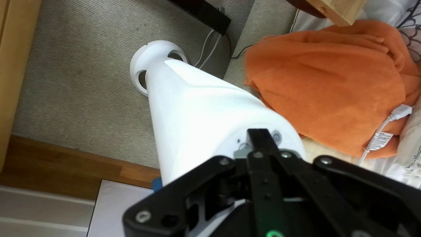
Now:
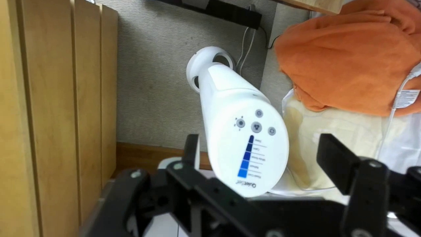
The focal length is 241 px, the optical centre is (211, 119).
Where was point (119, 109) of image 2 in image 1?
[26, 92]
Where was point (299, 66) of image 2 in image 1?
[277, 82]
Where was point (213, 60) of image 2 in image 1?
[169, 56]
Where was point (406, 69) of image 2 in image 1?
[388, 109]
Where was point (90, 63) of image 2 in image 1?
out of view
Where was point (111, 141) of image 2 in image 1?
[2, 132]
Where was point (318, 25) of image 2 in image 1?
[306, 39]
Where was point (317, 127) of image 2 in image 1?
hidden
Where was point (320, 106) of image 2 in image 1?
hidden
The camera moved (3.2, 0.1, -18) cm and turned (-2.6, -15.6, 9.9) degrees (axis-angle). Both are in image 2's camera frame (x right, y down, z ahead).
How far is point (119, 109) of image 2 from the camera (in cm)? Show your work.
In image 1: (26, 92)
Lens distortion: small
Corrected for the turn = (26, 92) rotated by (2.6, 15.6, -9.9) degrees = (111, 108)
Shift in x = 111 - 119 = -8 px, too small to triangulate
Depth ≈ 127.2 cm
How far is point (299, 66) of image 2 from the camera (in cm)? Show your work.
In image 1: (277, 82)
Lens distortion: small
Corrected for the turn = (277, 82) rotated by (2.6, 15.6, -9.9) degrees = (346, 47)
Shift in x = 346 - 299 = 47 px
Pixels from centre = 346 - 211 = 135 px
Depth = (focal length × move right - pixels from centre × move ahead) / shift = (241 × 3.2 - 135 × (-18)) / 47 = (771.2 - (-2430)) / 47 = 3201.2 / 47 = 68.1 cm
